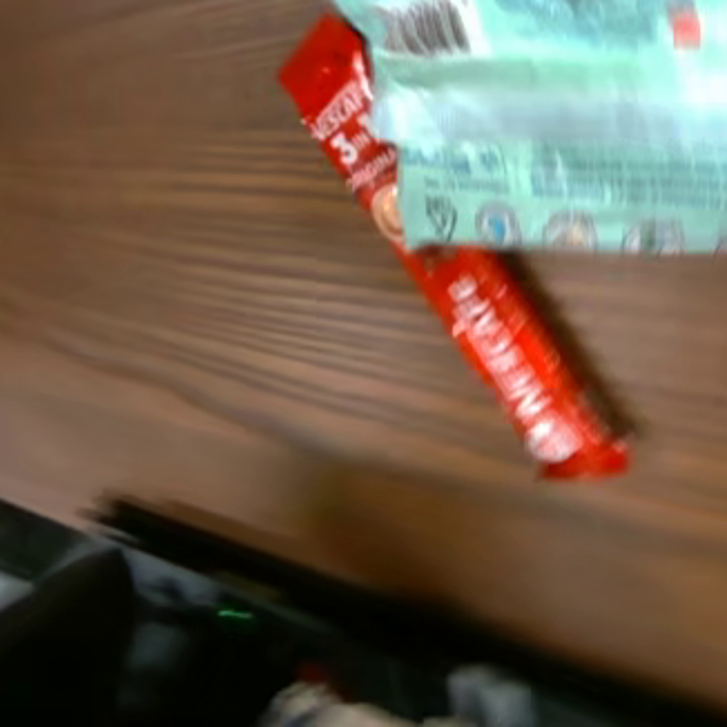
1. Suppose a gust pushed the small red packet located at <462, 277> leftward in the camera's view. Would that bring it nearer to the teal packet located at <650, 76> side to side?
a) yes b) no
b
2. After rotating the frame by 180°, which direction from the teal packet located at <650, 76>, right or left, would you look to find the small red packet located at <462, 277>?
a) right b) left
a
